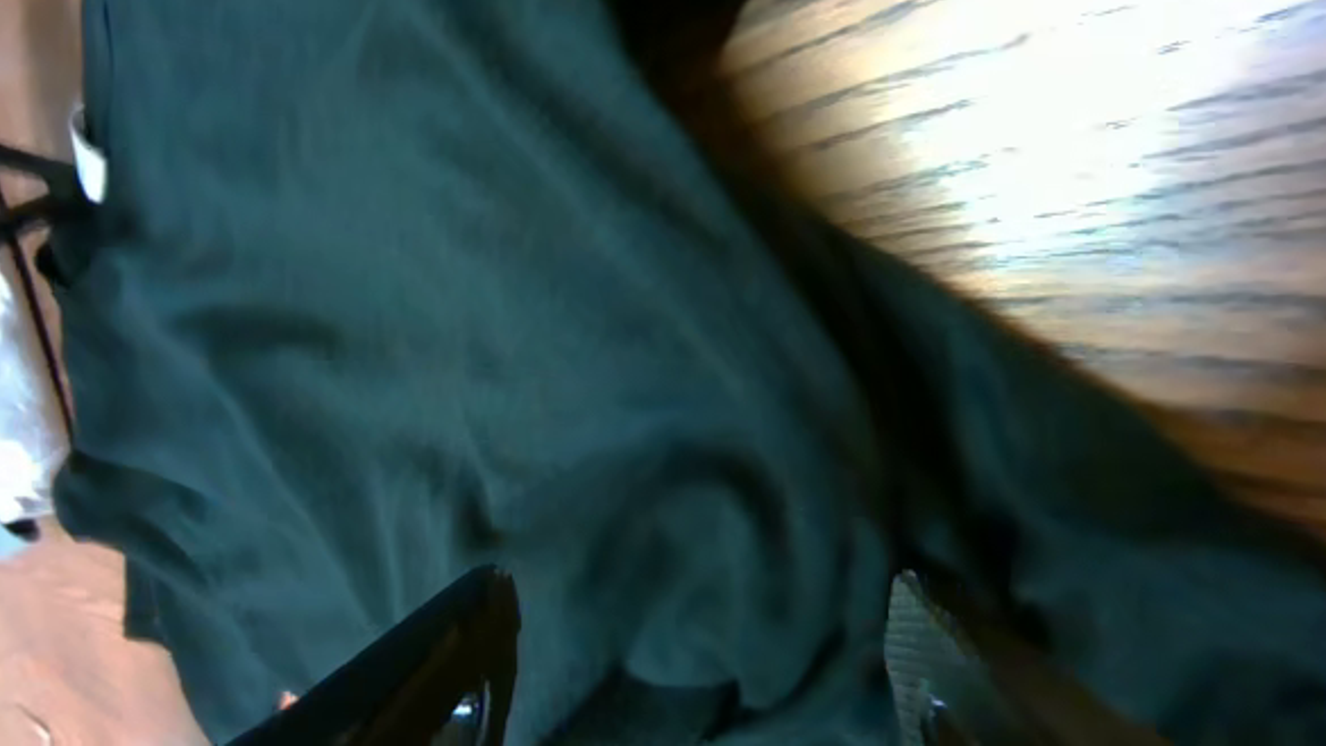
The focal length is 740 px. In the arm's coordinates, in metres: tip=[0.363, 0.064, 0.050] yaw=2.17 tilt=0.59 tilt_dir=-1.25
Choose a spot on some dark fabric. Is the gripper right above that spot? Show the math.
Dark fabric: at (459, 348)
Going straight down, the gripper lands at: (846, 466)
Gap right in the image ≈ -0.116 m
Gap up in the image ≈ 0.000 m
Image right, in the arm's axes = (cos(yaw), sin(yaw)) = (cos(2.17), sin(2.17)) = (-0.564, 0.826)
Image up, in the arm's axes = (-sin(yaw), cos(yaw)) = (-0.826, -0.564)
Move = gap right * image right + gap up * image up = -0.116 * (-0.564, 0.826) + 0.000 * (-0.826, -0.564) = (0.065, -0.096) m
Goal = tip + move = (0.363, 0.064) + (0.065, -0.096) = (0.428, -0.032) m
Length of the move = sqrt(0.065^2 + (-0.096)^2) = 0.116 m
Lined up (within 0.02 m)? 0.116 >= 0.02, so no
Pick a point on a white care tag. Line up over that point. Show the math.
White care tag: at (89, 157)
Going straight down, the gripper lands at: (846, 466)
Gap right in the image ≈ -0.364 m
Gap up in the image ≈ 0.047 m
Image right, in the arm's axes = (cos(yaw), sin(yaw)) = (cos(2.17), sin(2.17)) = (-0.564, 0.826)
Image up, in the arm's axes = (-sin(yaw), cos(yaw)) = (-0.826, -0.564)
Move = gap right * image right + gap up * image up = -0.364 * (-0.564, 0.826) + 0.047 * (-0.826, -0.564) = (0.166, -0.327) m
Goal = tip + move = (0.363, 0.064) + (0.166, -0.327) = (0.529, -0.263) m
Length of the move = sqrt(0.166^2 + (-0.327)^2) = 0.367 m
Lined up to begin with (within 0.02 m)? 0.367 >= 0.02, so no
